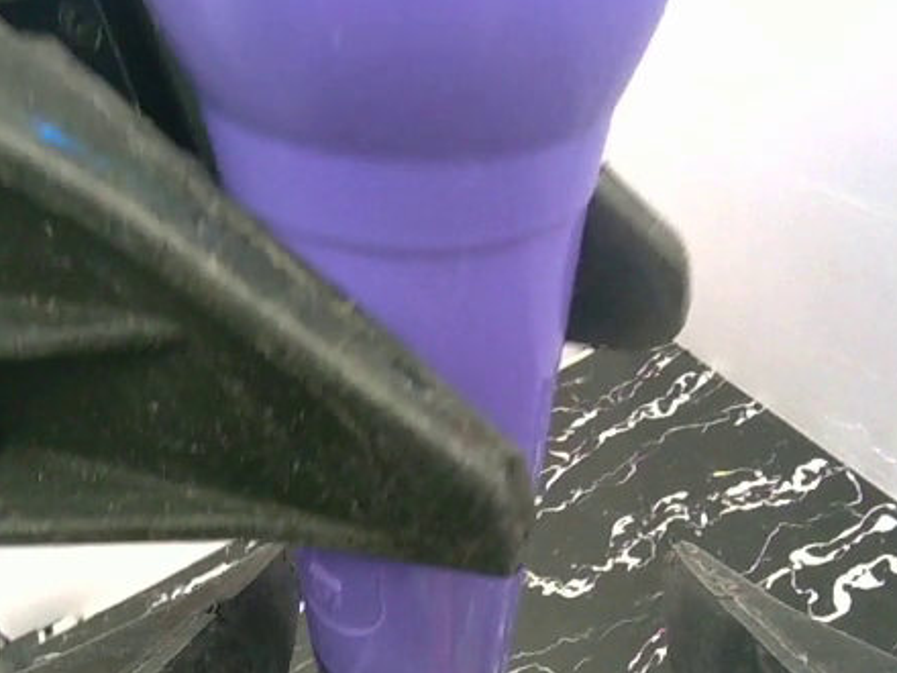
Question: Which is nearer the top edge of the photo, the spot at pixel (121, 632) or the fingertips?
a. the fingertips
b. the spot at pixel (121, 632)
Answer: a. the fingertips

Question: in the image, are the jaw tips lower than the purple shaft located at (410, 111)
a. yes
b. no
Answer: a. yes

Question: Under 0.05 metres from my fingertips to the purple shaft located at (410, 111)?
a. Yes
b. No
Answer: b. No

